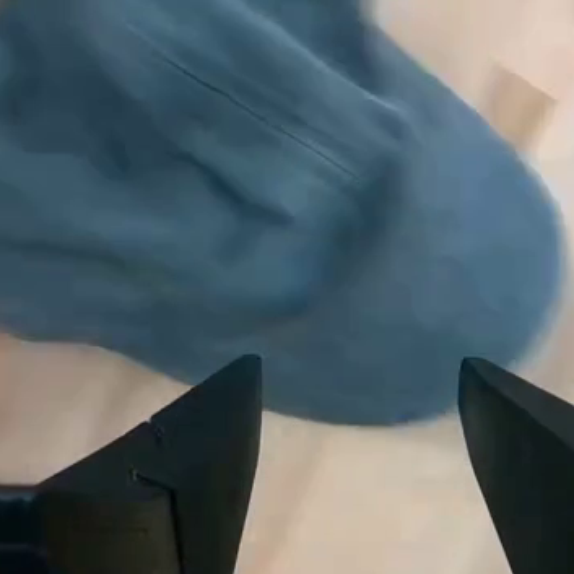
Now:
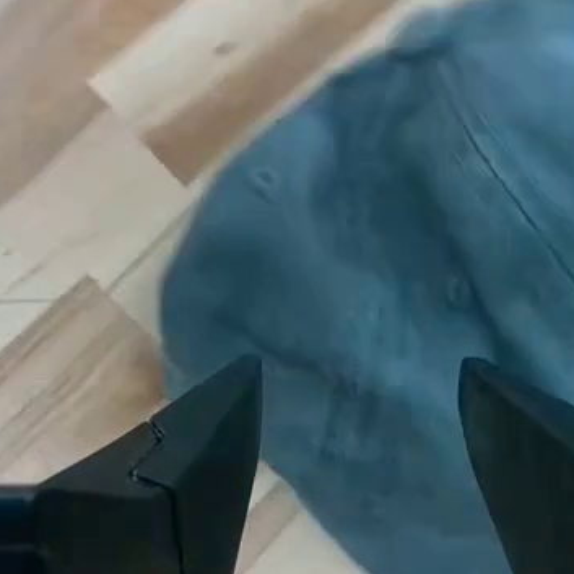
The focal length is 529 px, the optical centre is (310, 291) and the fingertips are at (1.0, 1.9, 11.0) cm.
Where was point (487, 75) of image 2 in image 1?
out of view
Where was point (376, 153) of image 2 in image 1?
[50, 43]
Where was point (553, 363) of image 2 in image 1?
[256, 180]
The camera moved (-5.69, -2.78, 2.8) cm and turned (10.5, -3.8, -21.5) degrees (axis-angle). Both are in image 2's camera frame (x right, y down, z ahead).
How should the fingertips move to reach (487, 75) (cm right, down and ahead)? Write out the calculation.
Match in image 1: out of view, so can't triangulate
Depth ≈ 12.2 cm
Right of the camera = (x - centre x) × depth / focal length = (487 - 310) × 12.2 / 529 = 4.1 cm
Down from the camera = (y - centre y) × depth / focal length = (75 - 291) × 12.2 / 529 = -5.0 cm
Offset = (right, down, depth) - fingertips = (4.1, -5.0, 12.2) - (1.0, 1.9, 11.0) = (3.1, -6.9, 1.2) cm
Would closing now pinch that exact spot? no
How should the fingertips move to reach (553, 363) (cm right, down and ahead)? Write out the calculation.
Match in image 1: (256, 180)
Lens distortion: small
Without the rotation = (256, 180) rotated by (-10.5, 3.8, 21.5) degrees = (317, 271)
Disparity in x = 317 - 553 = -236 px
Pixels from centre = 317 - 310 = 7 px
Depth = (focal length × move right - pixels from centre × move ahead) / disparity = (529 × (-5.69) - 7 × 2.8) / (-236) = (-3010.01 - 19.6) / (-236) = -3029.61 / (-236) = 12.8 cm
Right of the camera = (x - centre x) × depth / focal length = (553 - 310) × 12.8 / 529 = 5.9 cm
Down from the camera = (y - centre y) × depth / focal length = (363 - 291) × 12.8 / 529 = 1.7 cm
Offset = (right, down, depth) - fingertips = (5.9, 1.7, 12.8) - (1.0, 1.9, 11.0) = (4.9, -0.2, 1.8) cm
Would closing now pinch that exact spot? no
